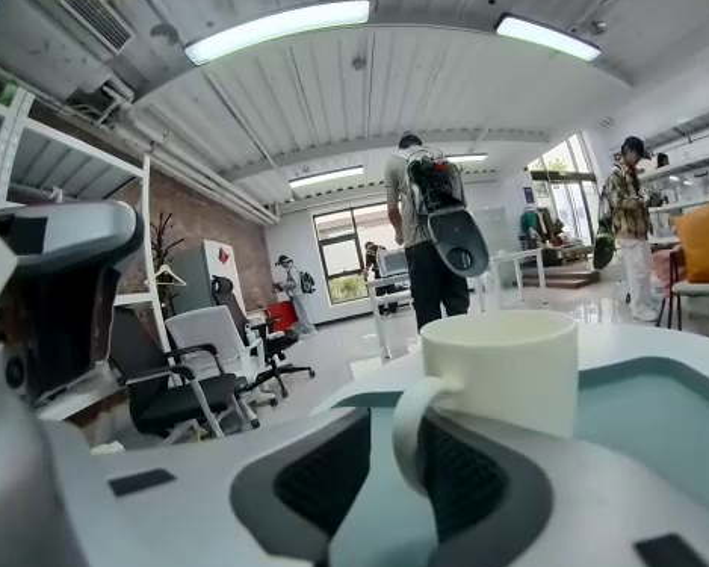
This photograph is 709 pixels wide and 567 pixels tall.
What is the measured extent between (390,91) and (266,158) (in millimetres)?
1952

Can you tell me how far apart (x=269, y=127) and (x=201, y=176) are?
1.069 m

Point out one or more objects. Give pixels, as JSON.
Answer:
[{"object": "cup", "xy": [501, 363]}]

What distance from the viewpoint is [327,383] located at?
1.933 meters

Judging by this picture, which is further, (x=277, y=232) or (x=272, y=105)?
(x=277, y=232)

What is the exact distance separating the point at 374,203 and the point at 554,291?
378.1 centimetres

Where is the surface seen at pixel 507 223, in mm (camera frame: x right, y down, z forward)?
(3292, -1380, 4266)

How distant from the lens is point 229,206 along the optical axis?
3.693 m

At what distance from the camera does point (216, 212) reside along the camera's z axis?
3.367m

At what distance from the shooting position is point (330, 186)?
14.986 ft

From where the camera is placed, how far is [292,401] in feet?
5.667

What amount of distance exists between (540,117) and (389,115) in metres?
2.442

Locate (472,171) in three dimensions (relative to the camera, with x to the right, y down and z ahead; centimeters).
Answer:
(247.9, -247.6, 429.2)

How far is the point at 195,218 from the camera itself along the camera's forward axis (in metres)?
2.795

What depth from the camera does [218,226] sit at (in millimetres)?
3347

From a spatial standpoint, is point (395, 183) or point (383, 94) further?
point (383, 94)

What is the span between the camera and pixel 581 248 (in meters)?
3.324

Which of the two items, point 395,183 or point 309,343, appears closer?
point 395,183
